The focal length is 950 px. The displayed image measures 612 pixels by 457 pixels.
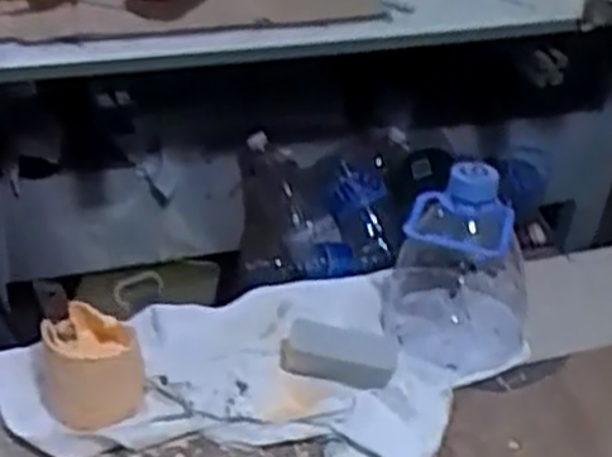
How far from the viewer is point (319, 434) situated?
0.58 metres

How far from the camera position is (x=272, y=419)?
58.8 centimetres

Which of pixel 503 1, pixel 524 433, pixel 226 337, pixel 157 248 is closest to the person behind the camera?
pixel 524 433

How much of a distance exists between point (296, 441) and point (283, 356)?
5.4 centimetres

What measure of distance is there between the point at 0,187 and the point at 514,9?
95.3cm

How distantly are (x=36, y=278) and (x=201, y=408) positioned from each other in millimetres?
1295

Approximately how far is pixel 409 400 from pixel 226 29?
0.72 meters

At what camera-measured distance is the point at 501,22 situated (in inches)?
48.82

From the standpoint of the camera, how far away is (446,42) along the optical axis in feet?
4.14

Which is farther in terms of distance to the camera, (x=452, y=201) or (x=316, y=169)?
(x=316, y=169)

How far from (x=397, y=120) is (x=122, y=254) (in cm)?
58.9

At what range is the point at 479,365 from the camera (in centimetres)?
64.8

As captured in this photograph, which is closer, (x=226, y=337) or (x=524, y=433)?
(x=524, y=433)

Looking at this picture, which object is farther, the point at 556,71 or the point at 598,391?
the point at 556,71

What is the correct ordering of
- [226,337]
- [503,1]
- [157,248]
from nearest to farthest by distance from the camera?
[226,337] < [503,1] < [157,248]

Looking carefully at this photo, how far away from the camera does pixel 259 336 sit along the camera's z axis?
0.67 metres

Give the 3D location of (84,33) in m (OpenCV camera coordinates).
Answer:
(-0.293, -0.258, 1.246)

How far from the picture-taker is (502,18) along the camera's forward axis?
1236 millimetres

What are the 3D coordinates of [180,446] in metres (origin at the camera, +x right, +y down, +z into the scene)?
(-0.078, 0.135, 0.585)

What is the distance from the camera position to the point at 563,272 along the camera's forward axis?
0.79m

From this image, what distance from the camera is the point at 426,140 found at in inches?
68.34

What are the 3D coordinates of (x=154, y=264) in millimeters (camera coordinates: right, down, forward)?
(-292, 70, 1824)

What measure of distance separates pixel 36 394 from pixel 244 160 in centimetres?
103.6
